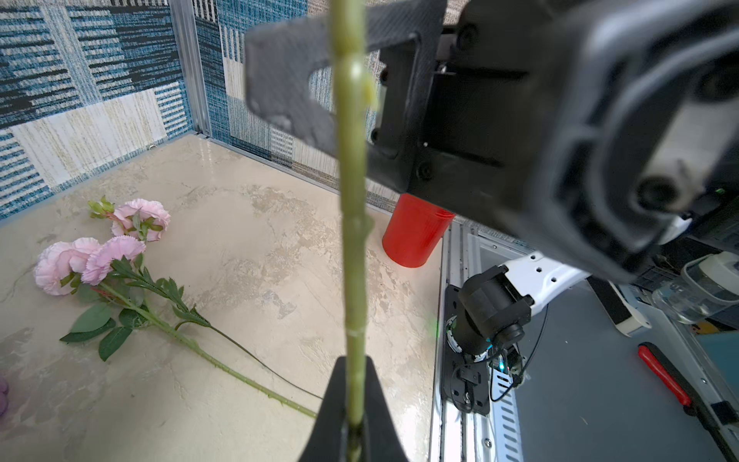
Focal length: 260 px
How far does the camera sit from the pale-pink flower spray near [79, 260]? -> 13.6 in
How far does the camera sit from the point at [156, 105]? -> 24.6 in
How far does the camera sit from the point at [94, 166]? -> 21.5 in
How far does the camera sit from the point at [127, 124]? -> 22.8 in
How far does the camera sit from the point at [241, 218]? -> 21.1 in
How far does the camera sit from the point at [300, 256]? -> 19.6 in
